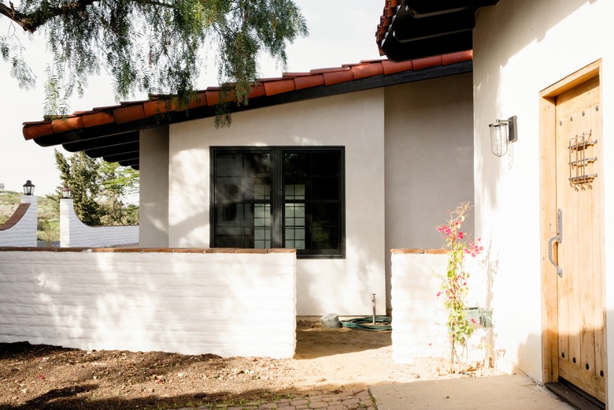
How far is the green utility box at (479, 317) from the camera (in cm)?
487.5
